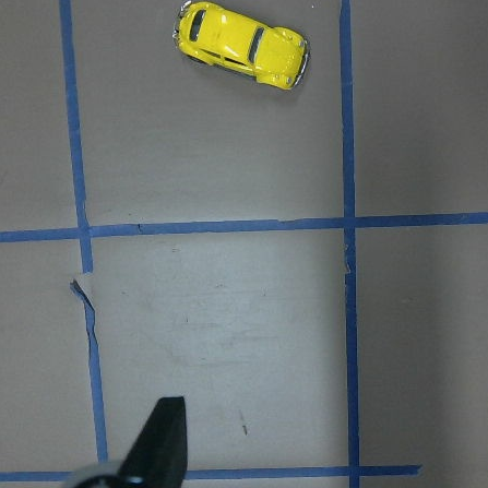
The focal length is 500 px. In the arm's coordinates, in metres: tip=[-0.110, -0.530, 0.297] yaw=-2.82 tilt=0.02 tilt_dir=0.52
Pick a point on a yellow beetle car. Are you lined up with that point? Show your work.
Yellow beetle car: at (241, 46)
Going straight down, the gripper lands at: (319, 253)
Error right in the picture ≈ -0.064 m
Error up in the picture ≈ 0.177 m
Picture right, in the arm's axes = (cos(yaw), sin(yaw)) = (cos(-2.82), sin(-2.82)) = (-0.949, -0.316)
Picture up, in the arm's axes = (-sin(yaw), cos(yaw)) = (0.316, -0.949)
Move = error right × picture right + error up × picture up = -0.064 × (-0.949, -0.316) + 0.177 × (0.316, -0.949) = (0.117, -0.148) m
New position = tip + move = (-0.110, -0.530) + (0.117, -0.148) = (0.007, -0.678) m
Length of the move = √(0.117² + (-0.148)²) = 0.189 m
Lined up (within 0.02 m)? 0.189 ≥ 0.02, so no
